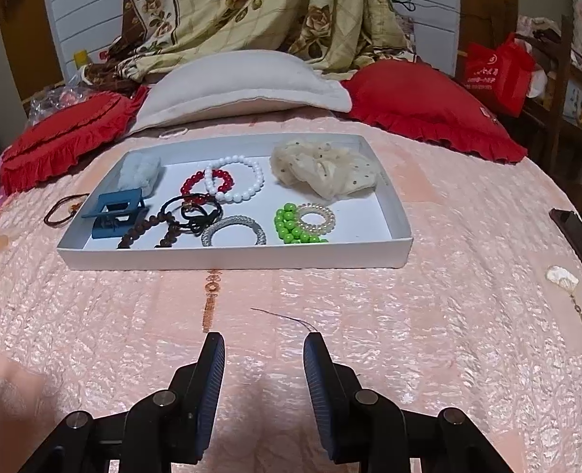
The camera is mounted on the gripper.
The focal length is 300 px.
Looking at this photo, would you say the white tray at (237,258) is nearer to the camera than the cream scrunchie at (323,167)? Yes
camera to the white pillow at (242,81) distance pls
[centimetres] About 45.7 cm
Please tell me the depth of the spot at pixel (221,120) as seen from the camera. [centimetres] About 51.7 cm
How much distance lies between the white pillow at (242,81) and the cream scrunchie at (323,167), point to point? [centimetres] About 26.9 cm
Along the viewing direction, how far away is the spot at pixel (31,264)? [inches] About 9.9 in
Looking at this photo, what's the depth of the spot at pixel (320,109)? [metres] About 0.516 m
